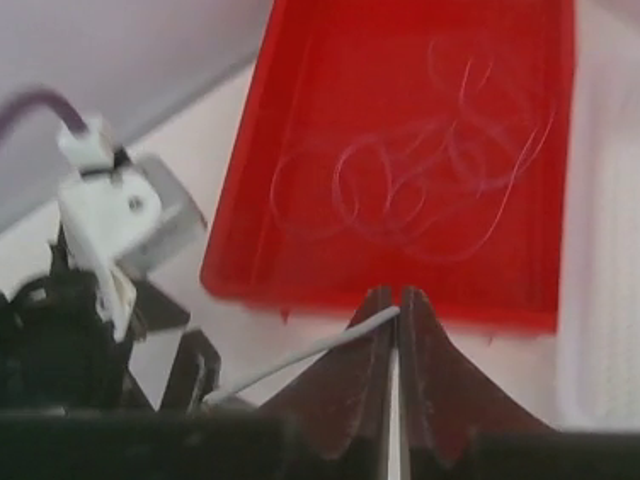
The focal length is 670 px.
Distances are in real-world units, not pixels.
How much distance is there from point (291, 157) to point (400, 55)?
0.177m

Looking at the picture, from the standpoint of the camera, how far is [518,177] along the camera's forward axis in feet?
2.090

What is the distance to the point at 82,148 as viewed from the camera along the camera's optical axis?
0.298m

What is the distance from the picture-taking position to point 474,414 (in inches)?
3.18

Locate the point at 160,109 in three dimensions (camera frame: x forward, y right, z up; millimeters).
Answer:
(783, -178, 150)

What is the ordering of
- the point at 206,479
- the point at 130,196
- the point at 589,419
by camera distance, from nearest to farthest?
1. the point at 206,479
2. the point at 130,196
3. the point at 589,419

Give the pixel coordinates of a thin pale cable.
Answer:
[307, 353]

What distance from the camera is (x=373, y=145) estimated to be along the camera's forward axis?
26.83 inches

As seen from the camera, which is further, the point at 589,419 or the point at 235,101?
the point at 235,101

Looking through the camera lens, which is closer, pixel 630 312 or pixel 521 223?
pixel 630 312

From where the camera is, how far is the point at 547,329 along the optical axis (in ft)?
1.601

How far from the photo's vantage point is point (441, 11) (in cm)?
76.1

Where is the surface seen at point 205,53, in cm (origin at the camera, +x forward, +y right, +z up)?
(78.7, -13.0, 21.7)

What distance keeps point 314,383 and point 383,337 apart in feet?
0.091

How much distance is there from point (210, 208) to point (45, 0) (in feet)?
0.768

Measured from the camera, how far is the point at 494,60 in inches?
28.17

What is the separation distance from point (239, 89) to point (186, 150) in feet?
0.311

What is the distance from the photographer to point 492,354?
22.47 inches
